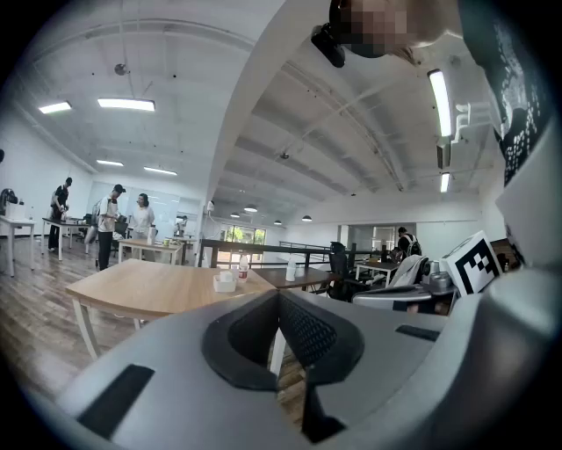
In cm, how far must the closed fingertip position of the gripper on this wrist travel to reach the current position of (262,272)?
135.8

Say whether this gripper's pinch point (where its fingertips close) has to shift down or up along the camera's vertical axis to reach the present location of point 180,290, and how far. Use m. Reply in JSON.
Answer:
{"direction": "down", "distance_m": 0.312}

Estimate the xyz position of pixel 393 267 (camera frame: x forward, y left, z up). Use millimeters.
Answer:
(2383, -2584, -964)

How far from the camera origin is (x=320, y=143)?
9.848 ft

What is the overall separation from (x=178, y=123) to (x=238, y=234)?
448.5 centimetres

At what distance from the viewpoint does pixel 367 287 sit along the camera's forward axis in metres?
1.439

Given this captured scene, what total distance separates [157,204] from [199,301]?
5.800m

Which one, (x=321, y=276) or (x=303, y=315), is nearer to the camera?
(x=303, y=315)

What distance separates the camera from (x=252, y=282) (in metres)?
0.965

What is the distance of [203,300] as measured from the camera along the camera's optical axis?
22.13 inches

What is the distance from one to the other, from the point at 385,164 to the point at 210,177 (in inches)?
175.17

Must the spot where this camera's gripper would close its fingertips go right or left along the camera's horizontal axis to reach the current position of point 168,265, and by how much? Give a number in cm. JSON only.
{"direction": "left", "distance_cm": 98.9}

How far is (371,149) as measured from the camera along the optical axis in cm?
248.4

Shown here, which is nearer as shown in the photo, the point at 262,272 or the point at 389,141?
the point at 262,272

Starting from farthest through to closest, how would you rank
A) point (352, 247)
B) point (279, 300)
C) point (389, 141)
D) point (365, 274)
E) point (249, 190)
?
point (249, 190) → point (352, 247) → point (365, 274) → point (389, 141) → point (279, 300)

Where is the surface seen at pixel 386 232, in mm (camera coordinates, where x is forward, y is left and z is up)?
(5492, -5271, -361)

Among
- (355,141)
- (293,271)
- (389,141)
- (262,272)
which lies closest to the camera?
(293,271)

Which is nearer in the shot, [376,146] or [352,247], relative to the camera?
[376,146]

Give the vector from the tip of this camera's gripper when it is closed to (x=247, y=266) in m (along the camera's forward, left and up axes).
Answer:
(0.841, 0.251, -0.258)

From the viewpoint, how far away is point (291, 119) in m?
2.402

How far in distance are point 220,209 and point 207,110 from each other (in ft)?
14.236

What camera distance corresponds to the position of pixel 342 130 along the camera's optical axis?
2.415m

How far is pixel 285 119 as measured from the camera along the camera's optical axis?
2410 mm

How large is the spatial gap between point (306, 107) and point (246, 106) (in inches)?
73.99

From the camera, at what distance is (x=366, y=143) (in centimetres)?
233.8

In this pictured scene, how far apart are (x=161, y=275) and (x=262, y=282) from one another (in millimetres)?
759

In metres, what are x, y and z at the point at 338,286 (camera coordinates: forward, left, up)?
(1.681, -0.827, -0.873)
